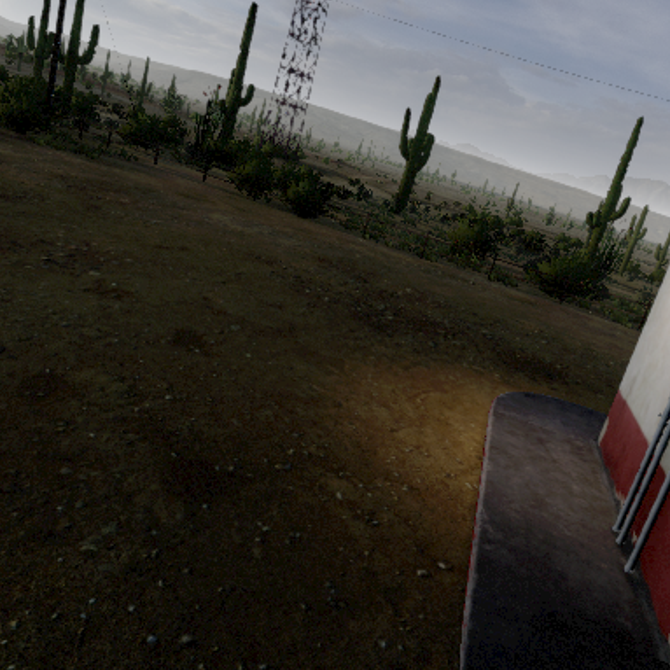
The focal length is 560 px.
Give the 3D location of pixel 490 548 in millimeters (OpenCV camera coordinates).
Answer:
(1254, 1684, 4563)

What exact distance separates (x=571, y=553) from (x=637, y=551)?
0.53 metres

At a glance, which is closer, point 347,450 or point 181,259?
point 347,450

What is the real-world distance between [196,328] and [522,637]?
5.11 meters

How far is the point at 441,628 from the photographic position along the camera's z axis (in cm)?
370

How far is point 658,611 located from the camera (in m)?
4.23

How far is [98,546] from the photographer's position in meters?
3.62

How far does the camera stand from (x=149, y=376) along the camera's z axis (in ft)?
19.1

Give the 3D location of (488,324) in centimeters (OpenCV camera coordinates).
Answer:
(332, -26, 1184)

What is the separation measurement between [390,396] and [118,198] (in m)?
10.6

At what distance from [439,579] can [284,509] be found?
1250 millimetres

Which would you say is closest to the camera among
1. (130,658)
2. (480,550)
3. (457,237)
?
(130,658)

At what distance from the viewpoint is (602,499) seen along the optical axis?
5787mm

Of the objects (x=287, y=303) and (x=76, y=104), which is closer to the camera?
(x=287, y=303)

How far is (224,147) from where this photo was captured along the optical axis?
32.2 metres

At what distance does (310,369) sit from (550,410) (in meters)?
3.50

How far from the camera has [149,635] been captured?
10.4 feet

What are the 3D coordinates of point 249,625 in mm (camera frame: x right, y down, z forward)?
(-483, 1659, 3422)

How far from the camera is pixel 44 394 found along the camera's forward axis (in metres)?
5.09

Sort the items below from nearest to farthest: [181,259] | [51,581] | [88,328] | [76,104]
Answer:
1. [51,581]
2. [88,328]
3. [181,259]
4. [76,104]

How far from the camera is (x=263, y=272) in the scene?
10.9 metres

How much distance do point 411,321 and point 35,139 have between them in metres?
16.2

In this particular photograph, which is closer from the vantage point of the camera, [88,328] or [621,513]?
[621,513]
